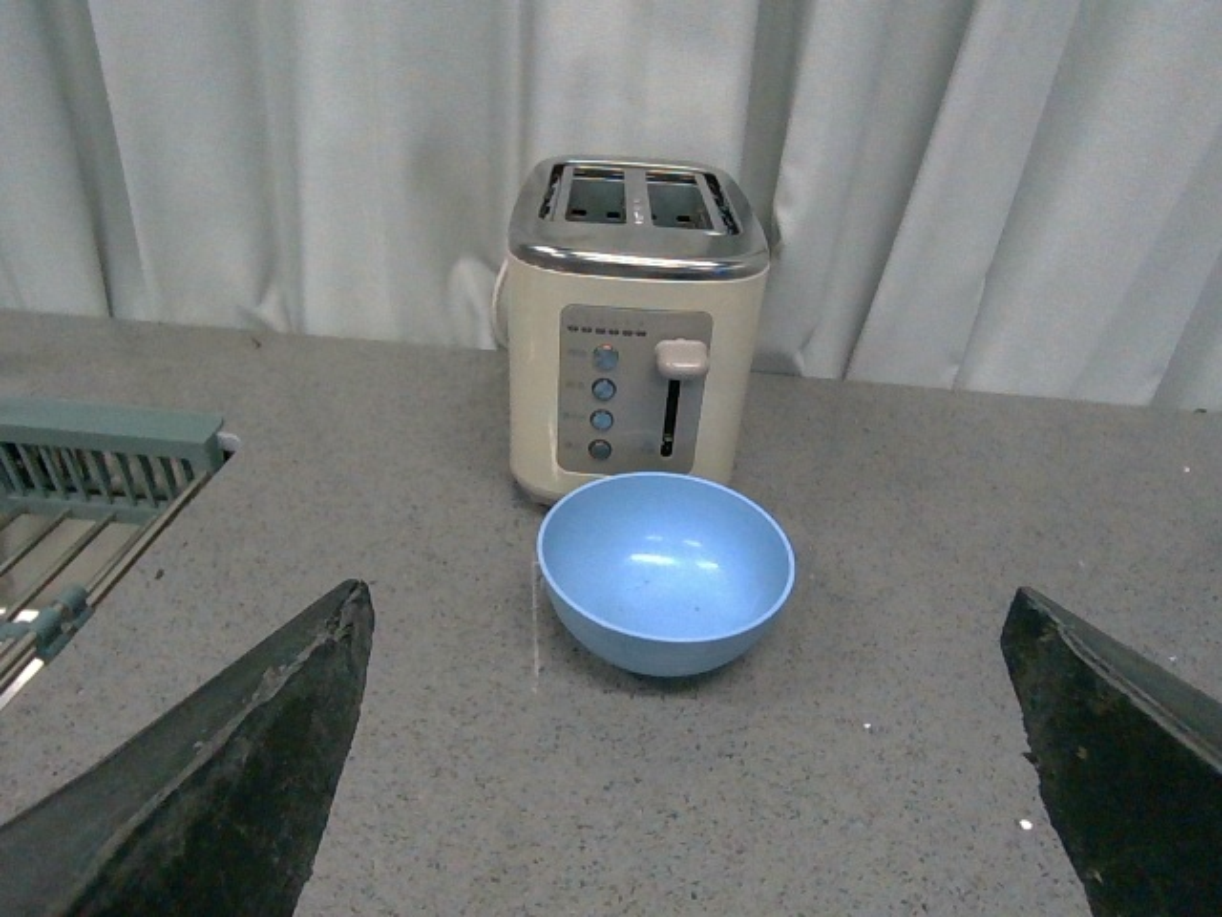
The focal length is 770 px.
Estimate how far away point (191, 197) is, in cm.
65.7
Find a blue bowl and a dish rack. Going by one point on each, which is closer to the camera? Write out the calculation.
Blue bowl: pixel (669, 572), depth ≈ 46.0 cm
Dish rack: pixel (96, 476), depth ≈ 58.8 cm
Comparison: 46.0 < 58.8
Closer to the camera: blue bowl
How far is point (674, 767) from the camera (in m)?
0.355
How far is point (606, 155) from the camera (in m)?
0.610
